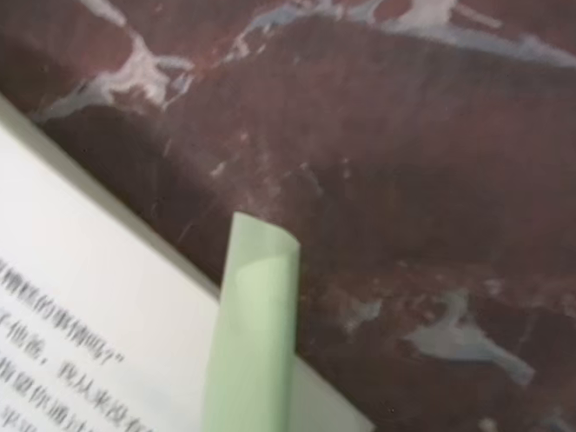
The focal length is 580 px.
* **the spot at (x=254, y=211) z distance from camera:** 5 inches
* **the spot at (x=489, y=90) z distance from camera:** 5 inches
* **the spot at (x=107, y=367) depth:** 5 inches
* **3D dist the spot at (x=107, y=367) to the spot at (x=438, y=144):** 3 inches
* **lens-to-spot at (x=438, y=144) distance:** 5 inches
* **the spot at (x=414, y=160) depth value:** 5 inches
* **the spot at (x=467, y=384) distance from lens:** 5 inches
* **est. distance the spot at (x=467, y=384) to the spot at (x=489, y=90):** 2 inches
